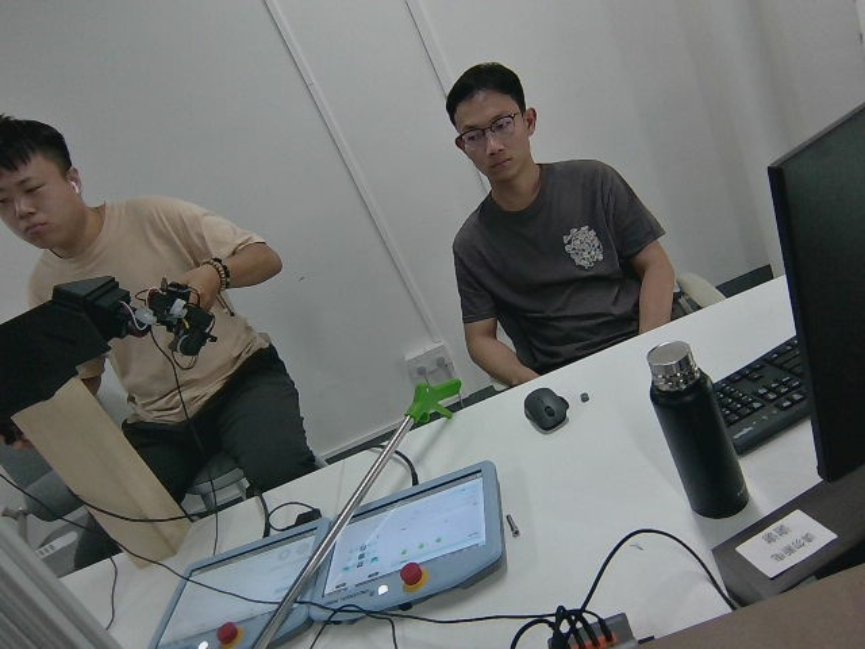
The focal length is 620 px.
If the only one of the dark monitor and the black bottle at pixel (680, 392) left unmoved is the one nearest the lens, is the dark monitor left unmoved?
yes

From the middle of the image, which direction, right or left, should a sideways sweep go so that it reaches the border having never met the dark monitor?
left

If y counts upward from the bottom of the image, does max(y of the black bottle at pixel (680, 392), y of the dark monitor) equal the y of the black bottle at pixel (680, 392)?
no

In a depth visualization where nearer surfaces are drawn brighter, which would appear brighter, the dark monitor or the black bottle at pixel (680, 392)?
the dark monitor

